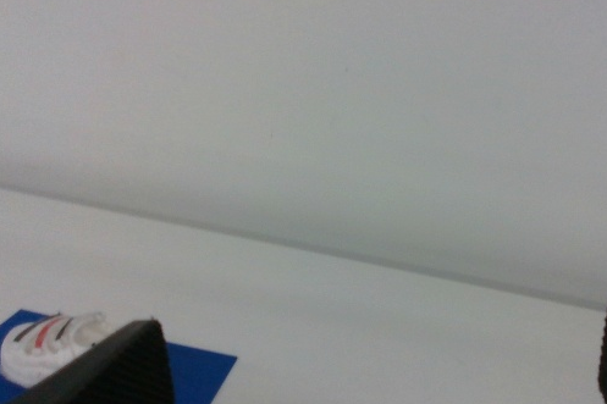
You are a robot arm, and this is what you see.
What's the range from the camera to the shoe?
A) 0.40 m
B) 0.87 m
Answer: A
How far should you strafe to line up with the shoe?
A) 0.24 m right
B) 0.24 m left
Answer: B
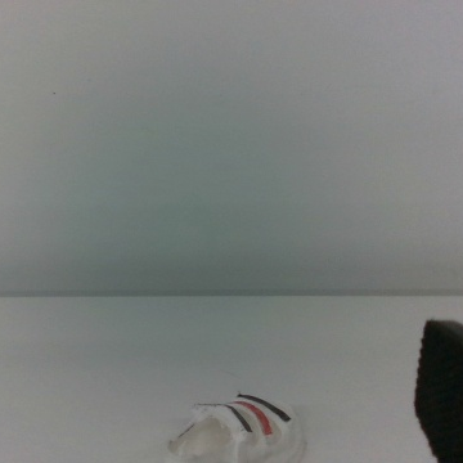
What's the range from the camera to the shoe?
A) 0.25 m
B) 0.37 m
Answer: B
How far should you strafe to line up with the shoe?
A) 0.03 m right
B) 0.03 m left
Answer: A
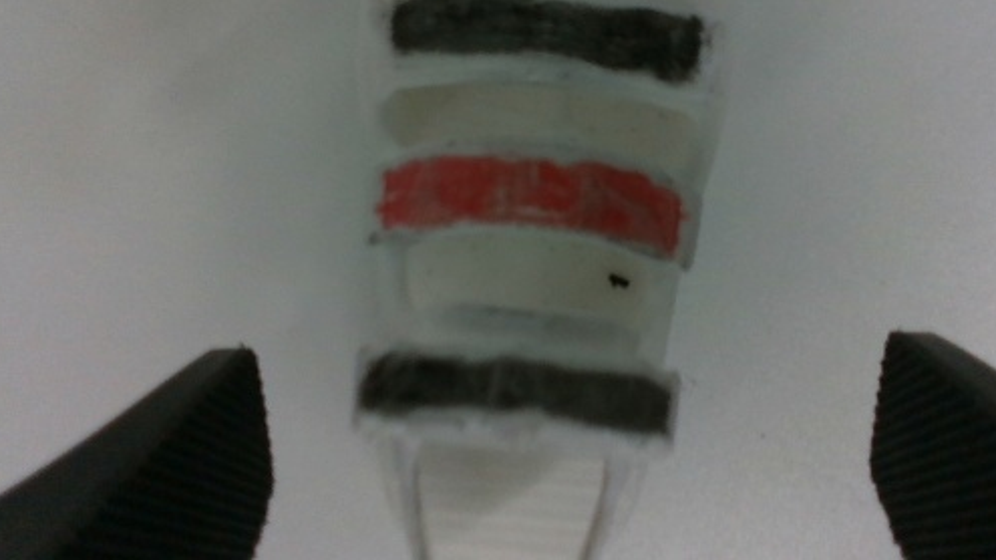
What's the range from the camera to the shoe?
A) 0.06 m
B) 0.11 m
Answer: B
